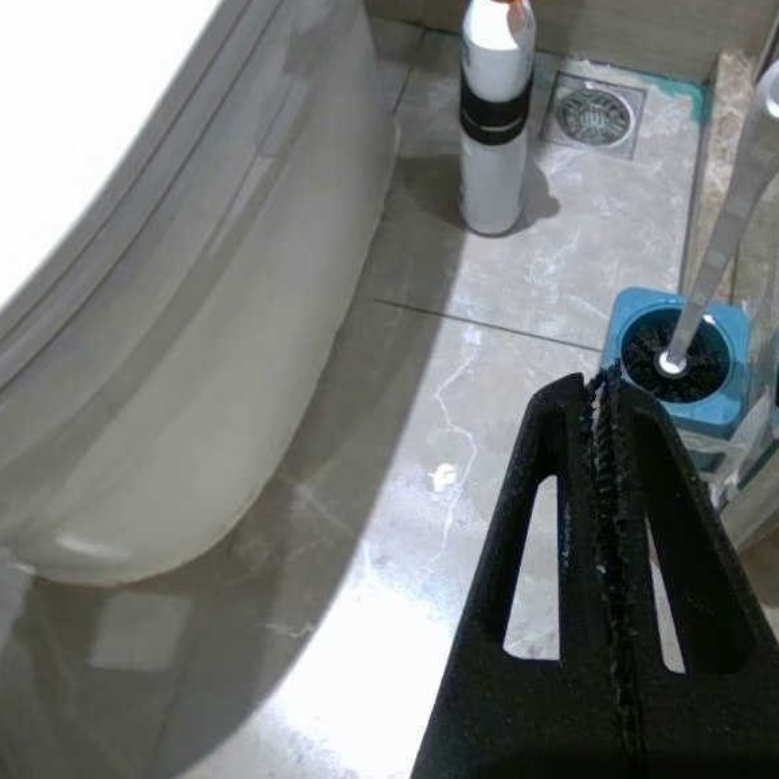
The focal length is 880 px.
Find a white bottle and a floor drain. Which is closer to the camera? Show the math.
White bottle: pixel (498, 27), depth: about 64.4 cm
Floor drain: pixel (594, 118), depth: about 91.6 cm
Comparison: 64.4 < 91.6
Closer: white bottle
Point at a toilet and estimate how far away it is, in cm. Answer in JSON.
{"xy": [15, 186], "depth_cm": 32.3}
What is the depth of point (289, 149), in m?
0.489
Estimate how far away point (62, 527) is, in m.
0.539
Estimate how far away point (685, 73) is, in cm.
93.3
